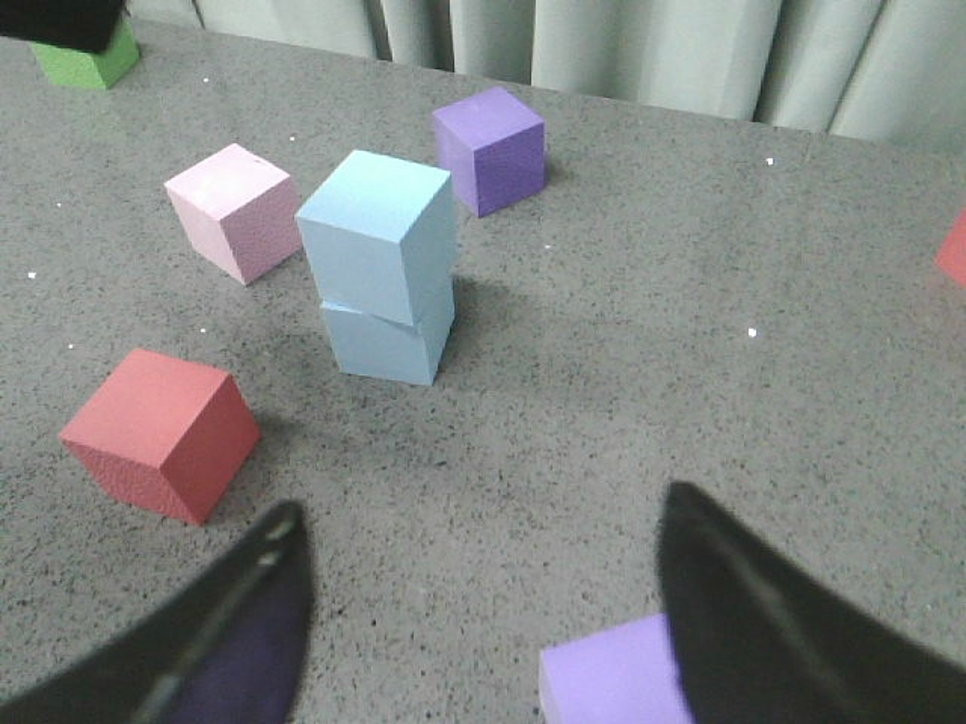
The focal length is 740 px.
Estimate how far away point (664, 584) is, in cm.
11.3
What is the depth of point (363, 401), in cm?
44.6
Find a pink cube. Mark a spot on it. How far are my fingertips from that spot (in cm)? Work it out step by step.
Where the fingertips would meet: pixel (497, 548), depth ≈ 11.7 cm
Pink cube: pixel (236, 202), depth ≈ 48.1 cm
Ahead = object depth - fingertip depth = 48.1 - 11.7 = 36.4 cm
Right of the fingertips ≈ -15.9 cm
Down from the fingertips ≈ -12.3 cm
Distance = sqrt(ahead^2 + right^2 + down^2) = sqrt(36.4^2 + (-15.9)^2 + (-12.3)^2) = 41.6 cm
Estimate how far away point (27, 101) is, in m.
0.690
